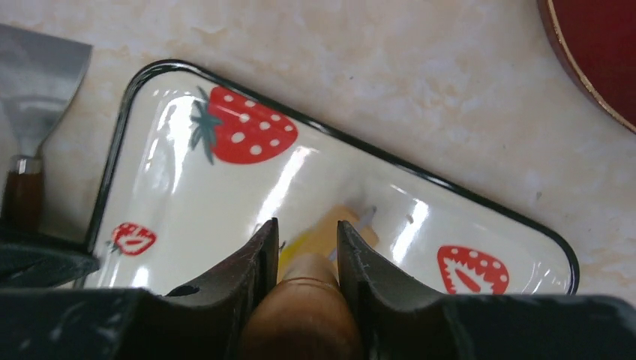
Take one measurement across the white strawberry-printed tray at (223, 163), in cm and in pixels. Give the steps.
True size: about 29.4 cm
Edge pixels: (105, 171), (506, 208)
Size in pixels = sqrt((506 - 105)^2 + (208 - 171)^2) = 403 px
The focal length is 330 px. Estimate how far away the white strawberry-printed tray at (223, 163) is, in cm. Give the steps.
Depth = focal length * true size / size in pixels = 330 * 29.4 / 403 = 24.1 cm
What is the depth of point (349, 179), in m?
0.228
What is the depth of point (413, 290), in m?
0.074
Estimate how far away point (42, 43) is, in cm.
22.9
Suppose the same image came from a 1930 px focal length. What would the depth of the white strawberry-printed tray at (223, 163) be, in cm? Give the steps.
Depth = focal length * true size / size in pixels = 1930 * 29.4 / 403 = 140.8 cm
